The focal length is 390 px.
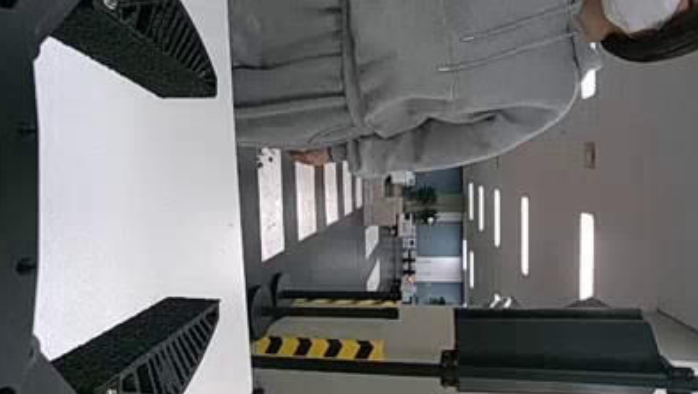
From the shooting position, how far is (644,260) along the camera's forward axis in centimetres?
283.1

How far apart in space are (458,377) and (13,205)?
1.546m

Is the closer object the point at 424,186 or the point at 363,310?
the point at 363,310

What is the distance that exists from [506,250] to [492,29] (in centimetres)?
753.8

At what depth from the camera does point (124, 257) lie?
39.9cm

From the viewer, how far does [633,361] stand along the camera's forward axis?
1.379 meters

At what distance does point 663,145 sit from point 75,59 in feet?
10.933

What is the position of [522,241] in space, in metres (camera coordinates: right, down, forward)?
(2.879, 0.735, 6.290)

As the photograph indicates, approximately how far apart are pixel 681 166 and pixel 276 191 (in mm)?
2720

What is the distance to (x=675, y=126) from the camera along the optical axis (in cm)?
246.1

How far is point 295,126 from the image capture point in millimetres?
870

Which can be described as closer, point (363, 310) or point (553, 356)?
point (553, 356)

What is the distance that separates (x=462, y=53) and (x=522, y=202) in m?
6.180

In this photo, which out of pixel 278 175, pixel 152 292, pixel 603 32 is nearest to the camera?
pixel 152 292

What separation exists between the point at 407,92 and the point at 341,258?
169.96 inches

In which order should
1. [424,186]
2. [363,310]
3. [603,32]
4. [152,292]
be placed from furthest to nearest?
[424,186], [363,310], [603,32], [152,292]

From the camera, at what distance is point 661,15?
62.4 centimetres

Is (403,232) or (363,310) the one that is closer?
(363,310)

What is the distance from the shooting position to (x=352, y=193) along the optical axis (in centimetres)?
560.0

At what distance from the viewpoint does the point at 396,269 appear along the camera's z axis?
11.582 metres

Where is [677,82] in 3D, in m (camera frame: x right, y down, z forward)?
(2.162, -0.757, 2.444)

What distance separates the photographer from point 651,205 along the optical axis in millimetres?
2744

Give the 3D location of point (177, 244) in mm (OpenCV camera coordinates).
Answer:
(-214, 60, 485)
